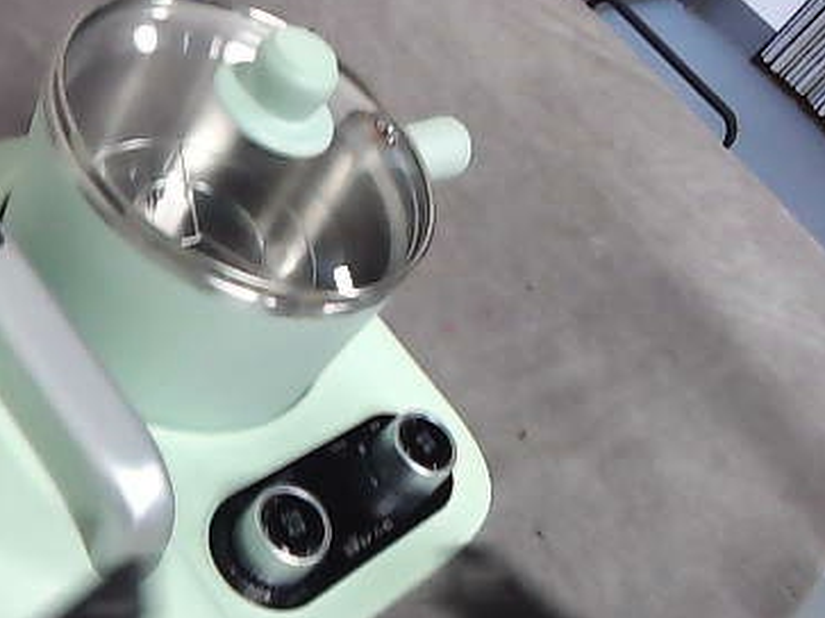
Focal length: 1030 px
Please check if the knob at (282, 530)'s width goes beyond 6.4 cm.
No
